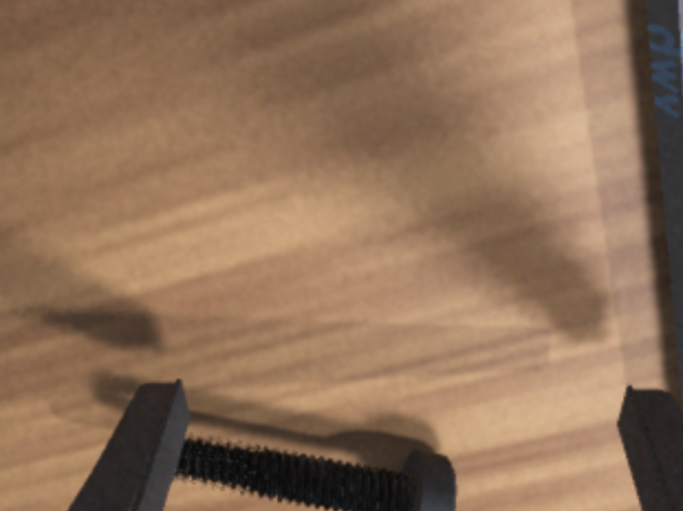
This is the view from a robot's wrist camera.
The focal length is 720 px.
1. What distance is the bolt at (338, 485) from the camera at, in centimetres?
11.5 cm
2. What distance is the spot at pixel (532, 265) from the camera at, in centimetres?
9.9 cm
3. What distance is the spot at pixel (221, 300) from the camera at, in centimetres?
10.6 cm
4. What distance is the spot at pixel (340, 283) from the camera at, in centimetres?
10.3 cm
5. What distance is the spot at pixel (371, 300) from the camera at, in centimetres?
10.4 cm
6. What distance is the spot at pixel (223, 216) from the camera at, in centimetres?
9.7 cm
